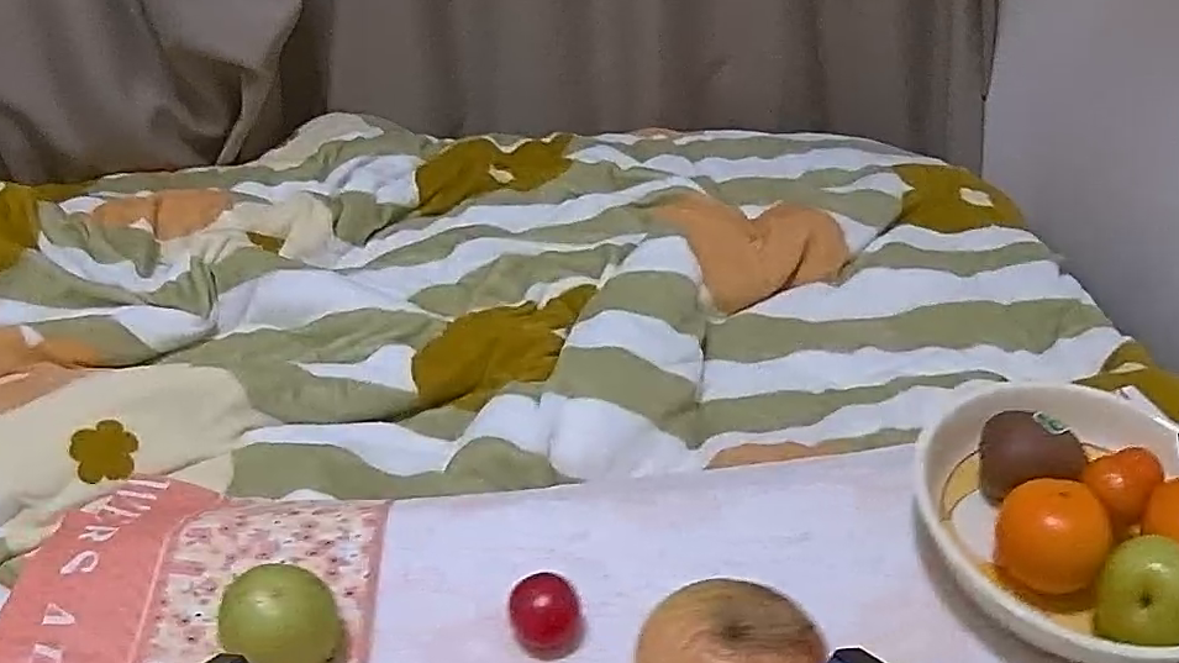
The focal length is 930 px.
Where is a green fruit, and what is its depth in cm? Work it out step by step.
Pixel: (275, 616)
Edge pixels: (231, 582), (330, 659)
Apparent size = √((330 − 231)² + (659 − 582)²) = 125 px
True size ≈ 5.2 cm
Distance from the camera = focal length × true size ÷ apparent size = 930 × 5.2 ÷ 125 = 38.7 cm
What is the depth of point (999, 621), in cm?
38.0
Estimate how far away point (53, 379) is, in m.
0.846
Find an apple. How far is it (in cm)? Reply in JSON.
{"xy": [1153, 594], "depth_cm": 32.5}
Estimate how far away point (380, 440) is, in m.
0.807
